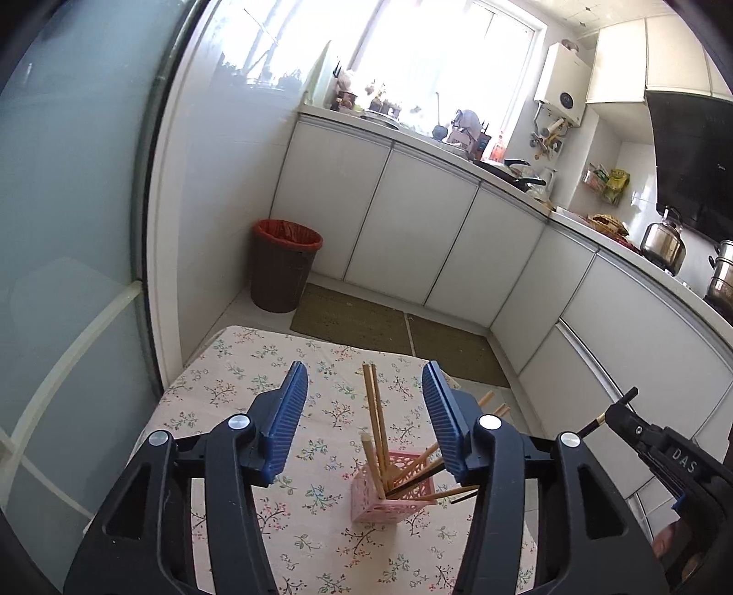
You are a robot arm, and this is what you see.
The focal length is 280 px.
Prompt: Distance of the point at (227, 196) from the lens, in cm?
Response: 66.6 cm

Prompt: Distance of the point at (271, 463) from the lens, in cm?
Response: 6.8 cm

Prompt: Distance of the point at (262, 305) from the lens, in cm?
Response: 105.5 cm

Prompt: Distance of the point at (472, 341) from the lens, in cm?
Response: 139.7 cm

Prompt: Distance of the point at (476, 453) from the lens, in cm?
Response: 6.9 cm

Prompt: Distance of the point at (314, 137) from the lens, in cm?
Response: 97.9 cm

